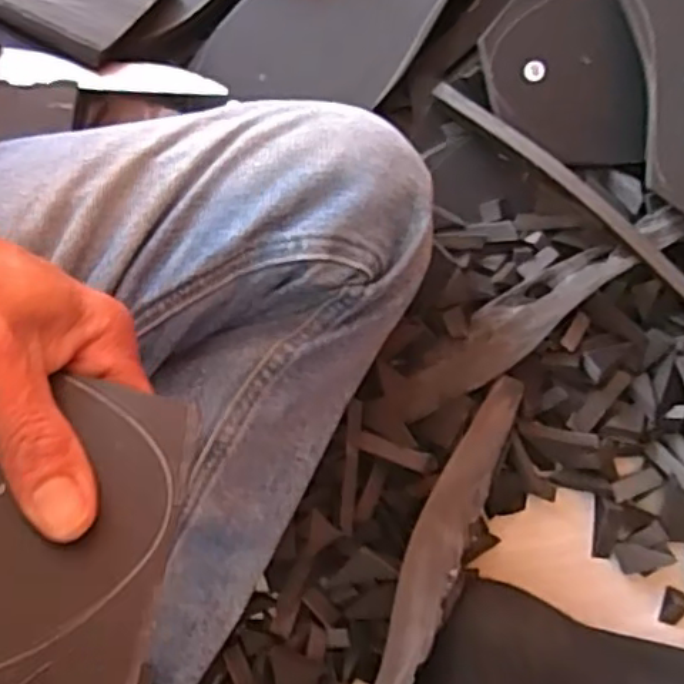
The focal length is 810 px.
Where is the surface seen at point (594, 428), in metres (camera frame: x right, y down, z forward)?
(0.139, 0.047, 0.460)

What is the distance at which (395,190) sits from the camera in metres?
0.361

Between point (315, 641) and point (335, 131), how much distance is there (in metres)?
0.261

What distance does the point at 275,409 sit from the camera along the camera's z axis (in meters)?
0.375

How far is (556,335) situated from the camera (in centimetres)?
45.5

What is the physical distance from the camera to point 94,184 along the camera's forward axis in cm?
35.2

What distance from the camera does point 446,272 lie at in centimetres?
46.7

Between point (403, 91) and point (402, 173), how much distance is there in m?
0.127

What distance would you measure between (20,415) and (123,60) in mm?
301

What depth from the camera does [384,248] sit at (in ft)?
1.184

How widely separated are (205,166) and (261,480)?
152mm

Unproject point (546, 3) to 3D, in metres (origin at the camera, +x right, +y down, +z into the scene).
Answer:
(0.110, -0.183, 0.439)

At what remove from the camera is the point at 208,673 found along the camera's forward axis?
0.410 meters

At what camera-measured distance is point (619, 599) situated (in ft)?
1.528

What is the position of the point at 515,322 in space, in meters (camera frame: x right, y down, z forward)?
(0.094, -0.011, 0.449)

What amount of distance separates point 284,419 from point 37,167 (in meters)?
0.164

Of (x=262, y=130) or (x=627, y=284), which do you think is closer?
(x=262, y=130)

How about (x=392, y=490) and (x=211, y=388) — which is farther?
(x=392, y=490)

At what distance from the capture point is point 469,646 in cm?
40.3

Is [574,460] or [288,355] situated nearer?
[288,355]

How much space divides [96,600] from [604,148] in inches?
14.31
